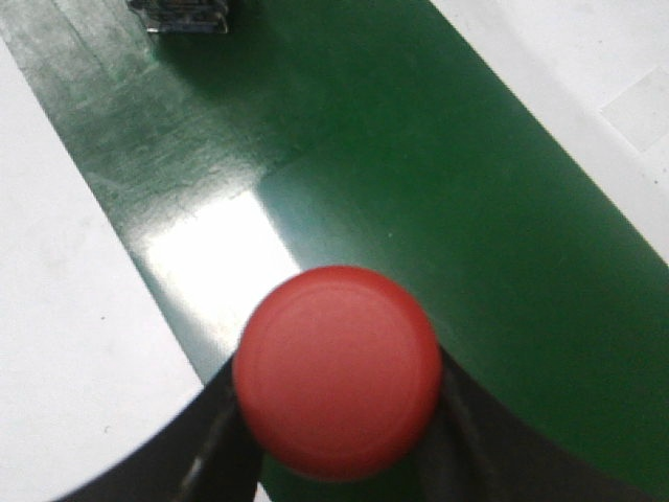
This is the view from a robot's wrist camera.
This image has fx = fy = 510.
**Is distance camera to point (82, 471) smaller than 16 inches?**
yes

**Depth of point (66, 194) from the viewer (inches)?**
approximately 10.1 inches

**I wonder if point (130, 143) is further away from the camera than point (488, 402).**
yes

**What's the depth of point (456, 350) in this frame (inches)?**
approximately 6.5 inches

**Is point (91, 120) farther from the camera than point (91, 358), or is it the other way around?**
point (91, 358)

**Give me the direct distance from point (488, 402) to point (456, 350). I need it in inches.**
approximately 3.2 inches

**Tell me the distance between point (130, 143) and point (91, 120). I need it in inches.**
approximately 0.7 inches

